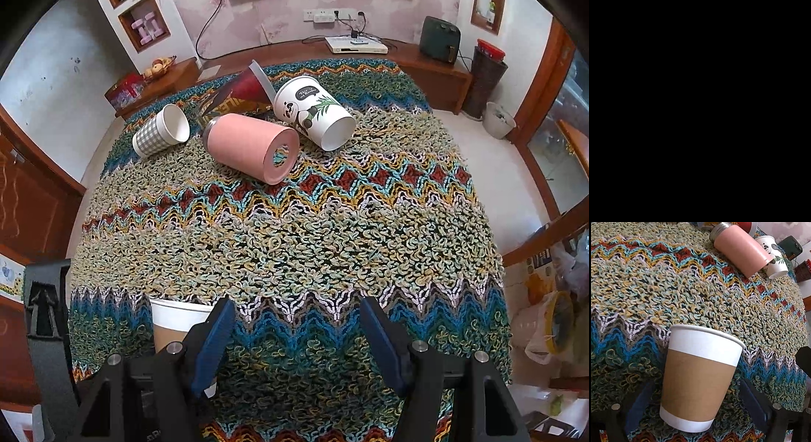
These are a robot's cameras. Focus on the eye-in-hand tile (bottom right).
Comparing the brown-sleeved white paper cup at pixel (698, 379) with the multicolour zigzag looped-yarn cover at pixel (616, 295), the object at greater depth is the multicolour zigzag looped-yarn cover.
From the image, the width of the brown-sleeved white paper cup at pixel (698, 379) is estimated at 5 cm.
